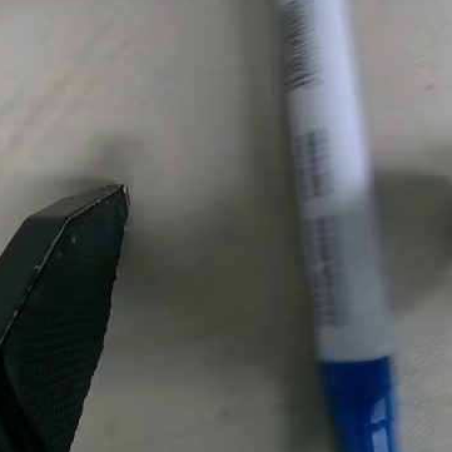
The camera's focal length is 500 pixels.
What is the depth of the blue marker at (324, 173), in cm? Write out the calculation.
Physical size ~ 1.6 cm
Edge pixels: (295, 177), (369, 168)
Size in pixels = sqrt((369 - 295)**2 + (177 - 168)**2) = 75 px
Distance from the camera = focal length * physical size / size in pixels = 500 * 1.6 / 75 = 10.7 cm
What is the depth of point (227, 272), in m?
0.10
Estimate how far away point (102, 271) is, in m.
0.09
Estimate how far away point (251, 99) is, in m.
0.11
